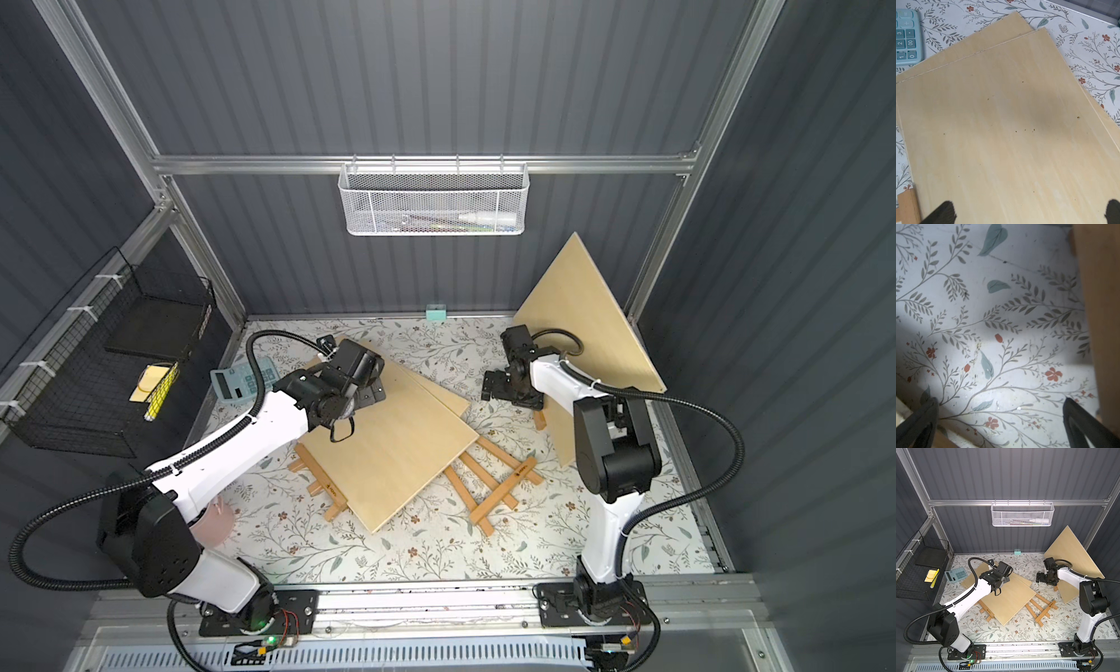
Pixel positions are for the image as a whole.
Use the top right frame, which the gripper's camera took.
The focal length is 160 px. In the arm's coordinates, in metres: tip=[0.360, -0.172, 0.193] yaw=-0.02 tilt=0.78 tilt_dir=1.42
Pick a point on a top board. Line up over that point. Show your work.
Top board: pixel (1011, 137)
Spot straight below the gripper: (1017, 187)
Offset right in the image ≈ -0.011 m
Offset up in the image ≈ 0.067 m
Image right, in the arm's axes = (cos(yaw), sin(yaw)) = (cos(-0.02), sin(-0.02)) = (1.000, -0.020)
Image up, in the arm's axes = (-sin(yaw), cos(yaw)) = (0.020, 1.000)
Move = offset right * image right + offset up * image up = -0.011 * (1.000, -0.020) + 0.067 * (0.020, 1.000) = (-0.010, 0.067) m
New position = tip + move = (0.360, -0.172) + (-0.010, 0.067) = (0.350, -0.105) m
Distance to move = sqrt((-0.010)^2 + 0.067^2) = 0.068 m
Lined up to begin with (within 0.02 m)? 0.068 >= 0.02, so no
